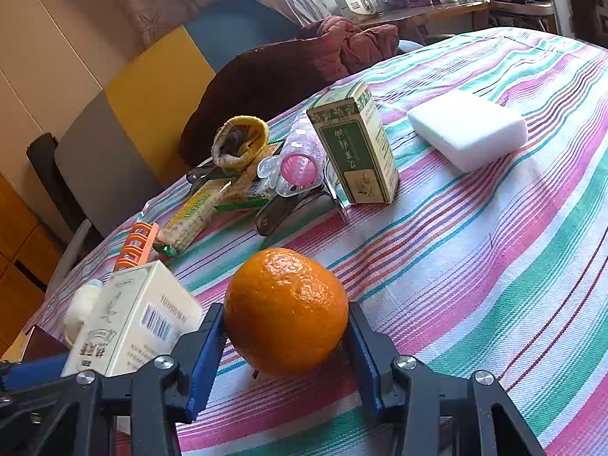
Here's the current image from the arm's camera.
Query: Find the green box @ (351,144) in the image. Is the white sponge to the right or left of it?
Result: Right.
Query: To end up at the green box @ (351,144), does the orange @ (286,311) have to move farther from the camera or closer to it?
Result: Farther.
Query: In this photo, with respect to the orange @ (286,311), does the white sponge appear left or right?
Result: Right.
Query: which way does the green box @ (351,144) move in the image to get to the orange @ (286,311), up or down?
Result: Down.
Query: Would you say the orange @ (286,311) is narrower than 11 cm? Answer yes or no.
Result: Yes.
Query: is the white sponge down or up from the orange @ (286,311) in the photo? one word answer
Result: Up.
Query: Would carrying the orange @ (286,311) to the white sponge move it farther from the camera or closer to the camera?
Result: Farther.
